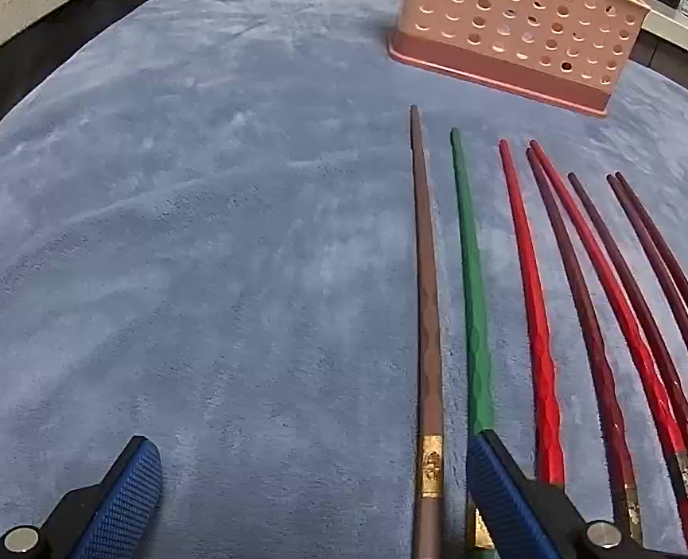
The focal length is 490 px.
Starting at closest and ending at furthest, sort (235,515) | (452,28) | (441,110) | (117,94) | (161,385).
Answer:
(235,515) < (161,385) < (117,94) < (441,110) < (452,28)

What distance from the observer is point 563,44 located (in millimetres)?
304

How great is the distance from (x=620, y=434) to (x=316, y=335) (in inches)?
4.53

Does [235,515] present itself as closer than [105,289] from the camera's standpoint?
Yes

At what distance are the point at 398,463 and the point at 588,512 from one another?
6.8cm

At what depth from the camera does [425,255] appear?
19.3 centimetres

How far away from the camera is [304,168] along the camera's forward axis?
0.22 meters

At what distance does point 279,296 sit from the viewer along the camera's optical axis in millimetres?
171

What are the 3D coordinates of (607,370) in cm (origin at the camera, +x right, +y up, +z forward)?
(10.2, -3.3, 16.7)

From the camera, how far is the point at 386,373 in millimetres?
157

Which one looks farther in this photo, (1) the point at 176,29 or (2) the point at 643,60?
(2) the point at 643,60

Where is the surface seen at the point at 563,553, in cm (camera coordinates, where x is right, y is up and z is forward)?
(3.9, -4.6, 6.9)

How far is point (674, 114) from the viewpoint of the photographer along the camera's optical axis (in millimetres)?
411

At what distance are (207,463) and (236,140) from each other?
0.525ft

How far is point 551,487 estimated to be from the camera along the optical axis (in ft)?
0.29

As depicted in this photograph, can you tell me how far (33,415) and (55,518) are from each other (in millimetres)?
66

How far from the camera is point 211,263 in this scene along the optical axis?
17.6cm

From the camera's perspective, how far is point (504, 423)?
0.15 m

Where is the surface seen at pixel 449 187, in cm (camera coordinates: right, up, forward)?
(5.1, 4.5, 23.1)

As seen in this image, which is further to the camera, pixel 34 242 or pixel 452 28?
pixel 452 28

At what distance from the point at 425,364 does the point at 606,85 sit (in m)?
0.31

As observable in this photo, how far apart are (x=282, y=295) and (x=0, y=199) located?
0.477 feet

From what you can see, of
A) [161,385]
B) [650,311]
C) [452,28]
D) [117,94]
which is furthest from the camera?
[452,28]
